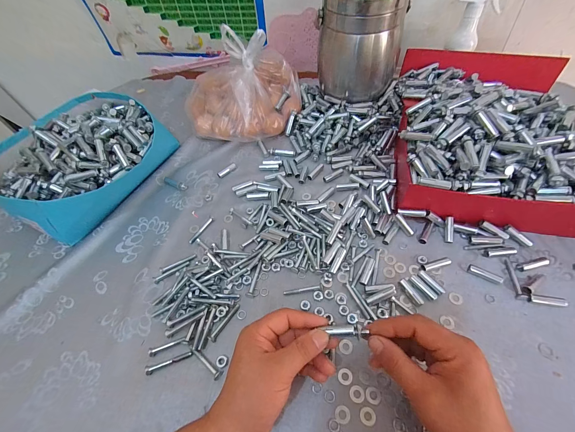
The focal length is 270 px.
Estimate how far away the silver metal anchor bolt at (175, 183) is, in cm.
51.0
